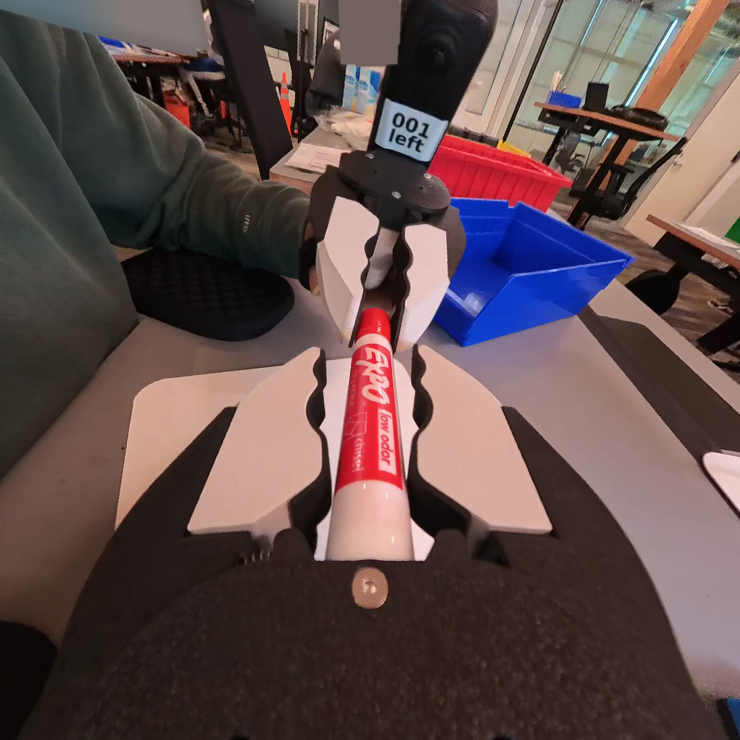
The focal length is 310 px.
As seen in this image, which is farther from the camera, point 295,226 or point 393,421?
point 295,226

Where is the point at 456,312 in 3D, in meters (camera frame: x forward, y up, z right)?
(0.347, 0.064, 0.097)

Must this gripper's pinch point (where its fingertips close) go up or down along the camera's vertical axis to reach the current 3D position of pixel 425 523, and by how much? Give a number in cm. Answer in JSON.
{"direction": "down", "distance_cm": 4.5}

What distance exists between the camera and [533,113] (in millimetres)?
4753

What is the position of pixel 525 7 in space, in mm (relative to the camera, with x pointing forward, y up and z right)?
(4506, 5261, 2257)

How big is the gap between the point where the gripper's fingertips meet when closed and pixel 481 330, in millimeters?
251

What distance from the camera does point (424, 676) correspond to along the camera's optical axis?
4.1cm

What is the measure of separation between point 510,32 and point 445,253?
7060 mm

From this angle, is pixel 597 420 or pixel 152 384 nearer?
pixel 152 384

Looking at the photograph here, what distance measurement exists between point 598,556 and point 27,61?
388mm

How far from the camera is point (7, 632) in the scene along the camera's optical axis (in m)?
0.131

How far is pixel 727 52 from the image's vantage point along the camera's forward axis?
3.698 m

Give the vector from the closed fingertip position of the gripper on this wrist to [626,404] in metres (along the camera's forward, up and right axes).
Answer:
(0.213, -0.048, 0.296)

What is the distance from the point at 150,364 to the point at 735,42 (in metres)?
6.806

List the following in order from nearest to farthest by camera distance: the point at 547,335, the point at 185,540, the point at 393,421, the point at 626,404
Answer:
the point at 185,540, the point at 393,421, the point at 626,404, the point at 547,335

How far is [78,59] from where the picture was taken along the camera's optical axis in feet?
0.772

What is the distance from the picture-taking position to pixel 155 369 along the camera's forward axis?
0.259 metres

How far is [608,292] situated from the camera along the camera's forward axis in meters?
0.601

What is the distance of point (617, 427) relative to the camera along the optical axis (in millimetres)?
325

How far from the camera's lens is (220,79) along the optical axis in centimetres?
326.1

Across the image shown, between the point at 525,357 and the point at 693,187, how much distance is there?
5.617 m

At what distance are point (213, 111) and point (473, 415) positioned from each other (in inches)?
200.27

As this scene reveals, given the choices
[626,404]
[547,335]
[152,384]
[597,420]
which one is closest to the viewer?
[152,384]

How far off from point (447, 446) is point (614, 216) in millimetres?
3960

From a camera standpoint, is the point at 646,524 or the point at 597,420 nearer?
the point at 646,524

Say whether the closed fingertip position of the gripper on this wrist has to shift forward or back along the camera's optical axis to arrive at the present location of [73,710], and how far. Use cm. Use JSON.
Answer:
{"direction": "back", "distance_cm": 10.3}

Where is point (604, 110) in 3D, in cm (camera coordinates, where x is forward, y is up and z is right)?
(252.6, 211.5, 190.8)
